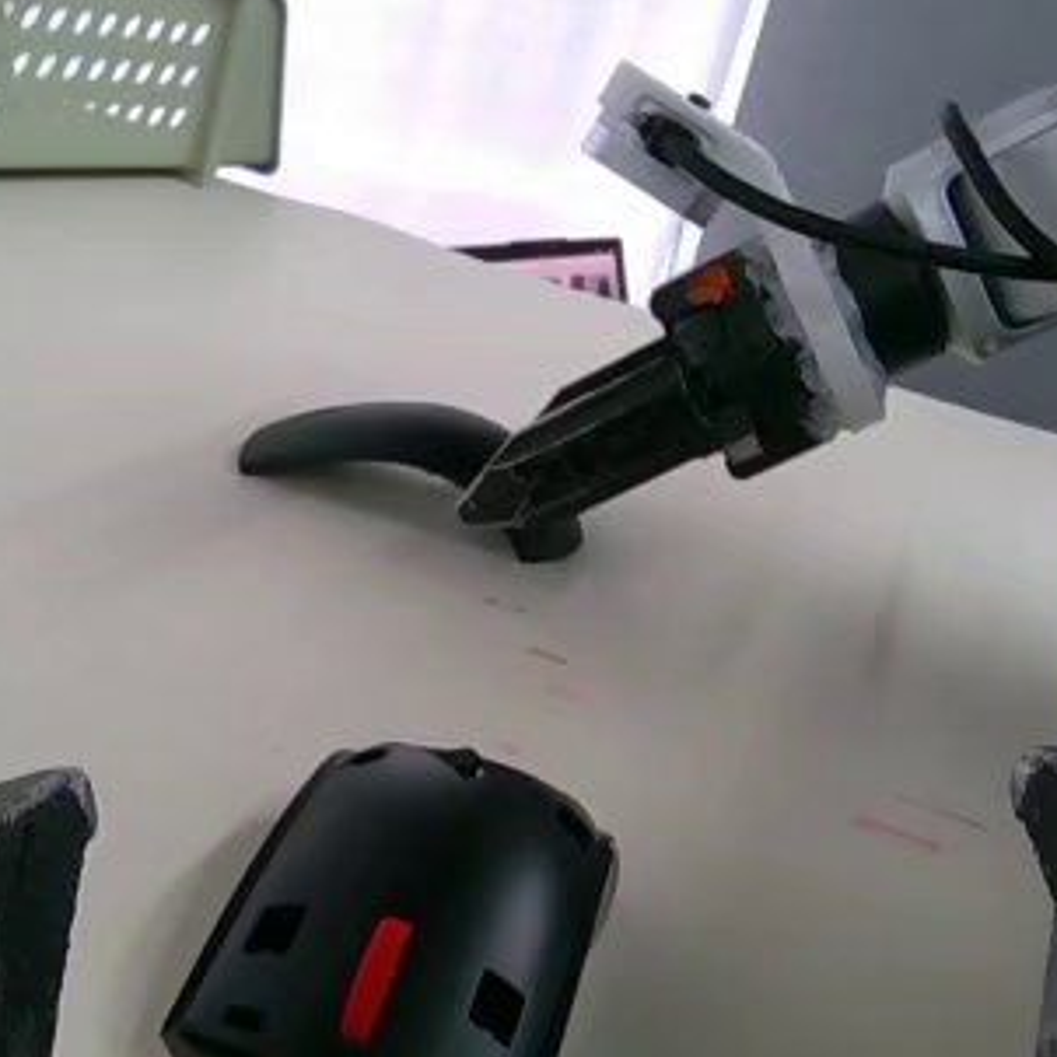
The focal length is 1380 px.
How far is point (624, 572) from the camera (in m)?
0.43
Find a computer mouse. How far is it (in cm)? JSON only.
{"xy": [383, 981], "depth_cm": 20.6}
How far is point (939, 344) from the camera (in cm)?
38.5
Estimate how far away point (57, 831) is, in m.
0.10
